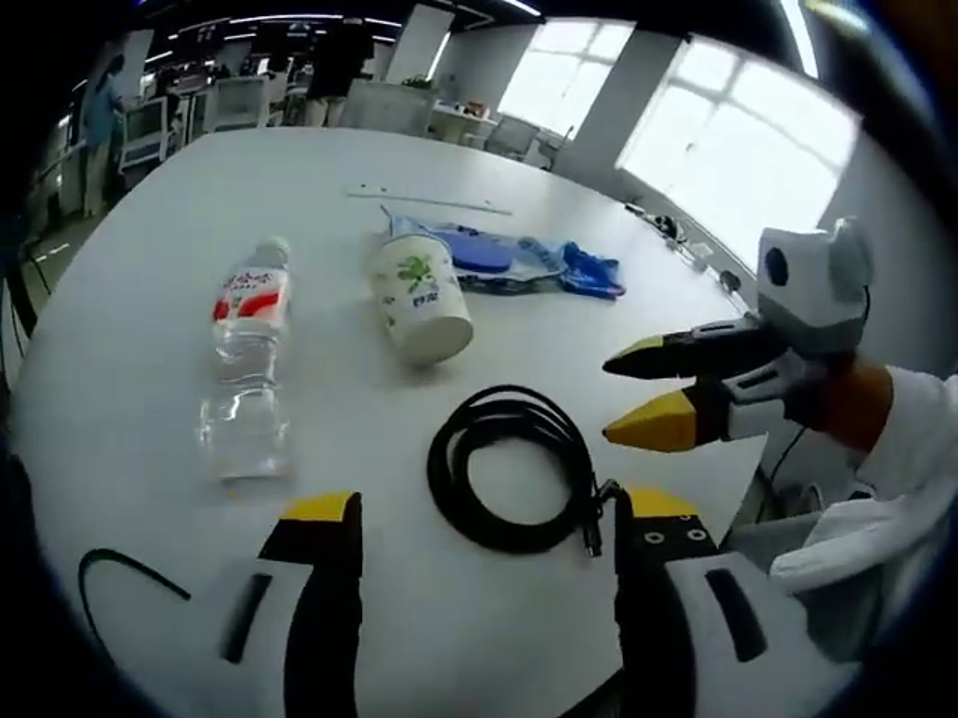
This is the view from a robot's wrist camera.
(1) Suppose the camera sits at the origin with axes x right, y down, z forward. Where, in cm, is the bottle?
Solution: -12.3, 3.5, 12.2
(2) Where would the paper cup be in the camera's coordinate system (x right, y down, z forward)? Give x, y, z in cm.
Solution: -4.6, -4.2, 19.5
